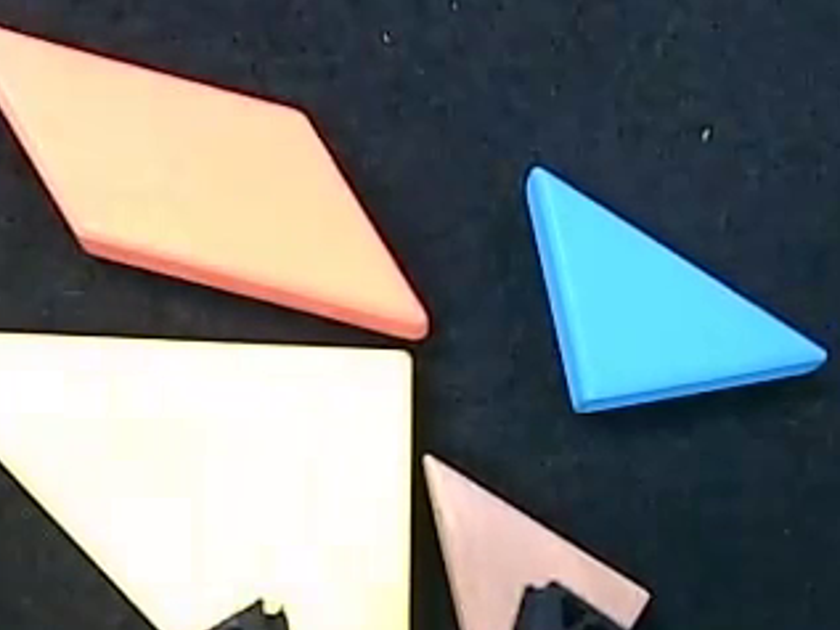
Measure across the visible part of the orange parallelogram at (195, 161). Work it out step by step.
Actual size ≈ 2.8 cm
Edge pixels: (164, 273), (216, 87)
Size in the image = √((216 - 164)² + (273 - 87)²) = 193 px
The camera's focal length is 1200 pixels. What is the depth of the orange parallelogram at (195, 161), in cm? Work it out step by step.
Depth = focal length · actual size / size in the image = 1200 · 2.8 / 193 = 17.4 cm
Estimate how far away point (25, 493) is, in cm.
16.3
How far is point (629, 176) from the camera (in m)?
0.175
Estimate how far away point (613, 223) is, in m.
0.165
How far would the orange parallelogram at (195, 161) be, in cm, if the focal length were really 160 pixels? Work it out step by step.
Depth = focal length · actual size / size in the image = 160 · 2.8 / 193 = 2.3 cm
